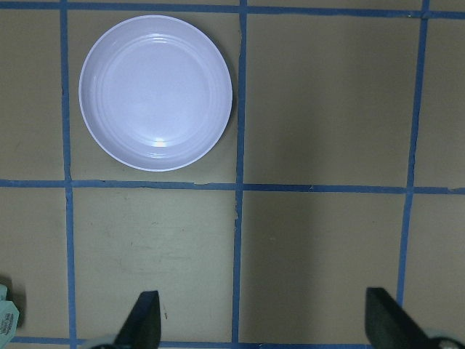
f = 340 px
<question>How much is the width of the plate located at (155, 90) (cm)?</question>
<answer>20.2 cm</answer>
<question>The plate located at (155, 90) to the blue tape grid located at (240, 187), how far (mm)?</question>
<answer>177 mm</answer>
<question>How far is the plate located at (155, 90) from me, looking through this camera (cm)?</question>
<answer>46.2 cm</answer>
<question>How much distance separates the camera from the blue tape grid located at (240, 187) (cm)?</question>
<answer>48.1 cm</answer>
